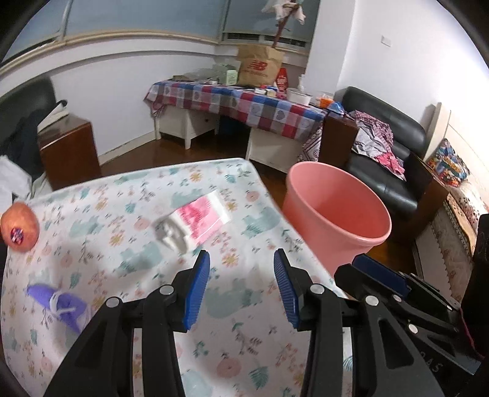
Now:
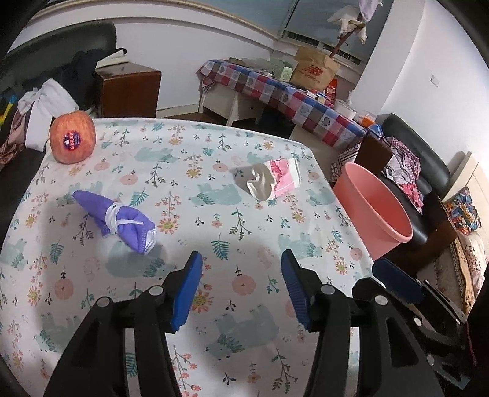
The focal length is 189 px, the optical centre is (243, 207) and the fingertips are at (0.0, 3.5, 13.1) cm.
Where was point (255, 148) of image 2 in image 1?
[181, 185]
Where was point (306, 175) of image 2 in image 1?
[244, 198]
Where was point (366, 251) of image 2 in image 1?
[325, 274]
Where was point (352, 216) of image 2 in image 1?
[306, 233]
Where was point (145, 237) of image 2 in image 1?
[78, 322]
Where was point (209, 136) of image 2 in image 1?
[131, 188]
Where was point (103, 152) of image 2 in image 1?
[46, 234]
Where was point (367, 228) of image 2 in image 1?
[324, 243]
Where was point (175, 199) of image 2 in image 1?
[102, 274]
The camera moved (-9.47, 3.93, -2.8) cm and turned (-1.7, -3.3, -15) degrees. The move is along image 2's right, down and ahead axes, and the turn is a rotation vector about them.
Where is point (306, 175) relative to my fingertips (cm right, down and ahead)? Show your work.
In image 1: (244, 198)
Lens distortion: too large to triangulate
Estimated depth ≈ 33.8 cm
Right of the camera ≈ 12.0 cm
Down from the camera ≈ -6.1 cm
From the fingertips = (right, down, depth) - fingertips = (12.0, -6.1, 33.8) - (0.0, 3.5, 13.1) = (12.0, -9.6, 20.7) cm
Would the fingertips close on that exact spot? no
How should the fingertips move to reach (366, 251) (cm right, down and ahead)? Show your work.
In image 1: (325, 274)
Lens distortion: too large to triangulate
Estimated depth ≈ 23.5 cm
Right of the camera ≈ 18.7 cm
Down from the camera ≈ 6.7 cm
From the fingertips = (right, down, depth) - fingertips = (18.7, 6.7, 23.5) - (0.0, 3.5, 13.1) = (18.7, 3.2, 10.4) cm
Would the fingertips close on that exact spot? no
